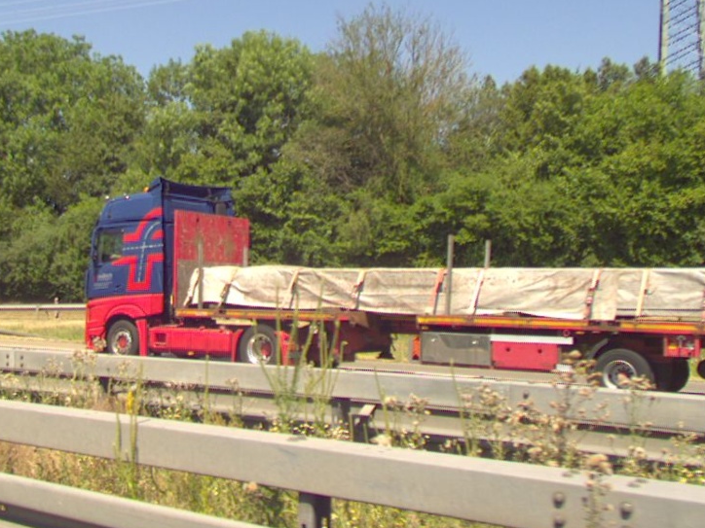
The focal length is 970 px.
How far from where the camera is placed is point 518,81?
49853mm

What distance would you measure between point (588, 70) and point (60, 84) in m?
33.1

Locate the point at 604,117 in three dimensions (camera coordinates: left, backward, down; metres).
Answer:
(-10.62, -44.73, -6.19)

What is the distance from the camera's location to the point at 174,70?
5795cm

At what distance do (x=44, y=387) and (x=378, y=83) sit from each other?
1724 inches

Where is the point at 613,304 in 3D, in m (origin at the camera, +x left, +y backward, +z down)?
(-3.89, -15.82, 0.60)

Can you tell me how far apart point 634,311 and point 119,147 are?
48374 millimetres

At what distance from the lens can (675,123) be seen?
43027 mm

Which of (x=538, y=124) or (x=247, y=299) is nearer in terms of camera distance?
(x=247, y=299)

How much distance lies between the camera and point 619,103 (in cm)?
4554

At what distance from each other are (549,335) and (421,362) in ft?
6.93

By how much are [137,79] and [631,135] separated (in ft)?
115

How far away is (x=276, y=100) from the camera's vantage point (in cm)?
5049

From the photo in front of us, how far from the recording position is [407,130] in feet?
156

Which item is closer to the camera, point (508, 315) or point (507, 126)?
point (508, 315)

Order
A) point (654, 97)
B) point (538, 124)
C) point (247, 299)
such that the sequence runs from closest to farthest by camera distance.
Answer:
point (247, 299), point (654, 97), point (538, 124)

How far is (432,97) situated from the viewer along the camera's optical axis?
4798 cm

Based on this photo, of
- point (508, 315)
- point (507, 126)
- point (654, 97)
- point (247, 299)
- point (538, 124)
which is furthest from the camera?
point (507, 126)

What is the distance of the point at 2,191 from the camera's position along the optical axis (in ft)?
201

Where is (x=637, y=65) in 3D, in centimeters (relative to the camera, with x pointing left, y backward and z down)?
(-1284, -4802, -893)

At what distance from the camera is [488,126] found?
51.6 metres

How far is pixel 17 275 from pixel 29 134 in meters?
8.91

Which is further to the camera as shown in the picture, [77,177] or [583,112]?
[77,177]
